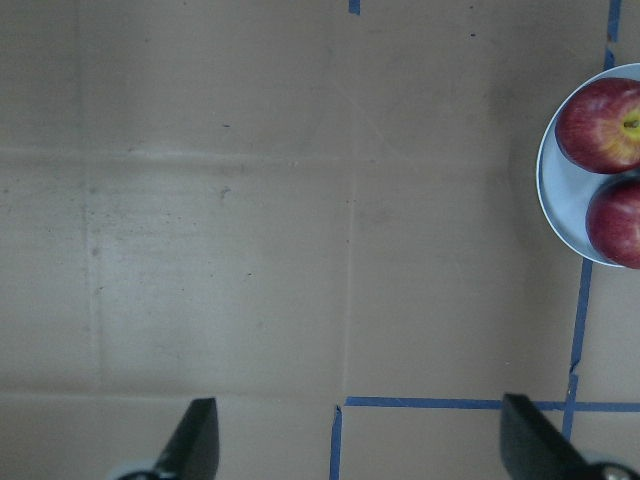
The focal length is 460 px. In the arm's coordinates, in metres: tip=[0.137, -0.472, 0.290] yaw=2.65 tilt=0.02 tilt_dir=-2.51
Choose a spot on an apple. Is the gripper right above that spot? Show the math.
Apple: pixel (598, 120)
Spot straight below the gripper: (334, 277)
Error right in the picture: about 0.205 m
Error up in the picture: about 0.130 m
Picture right, in the arm's axes = (cos(yaw), sin(yaw)) = (cos(2.65), sin(2.65)) = (-0.882, 0.472)
Picture up, in the arm's axes = (-sin(yaw), cos(yaw)) = (-0.472, -0.882)
Move = error right * picture right + error up * picture up = 0.205 * (-0.882, 0.472) + 0.130 * (-0.472, -0.882) = (-0.242, -0.018) m
Goal = tip + move = (0.137, -0.472) + (-0.242, -0.018) = (-0.105, -0.490) m
Length of the move = sqrt((-0.242)^2 + (-0.018)^2) = 0.243 m
Lined up (within 0.02 m)? 0.243 >= 0.02, so no
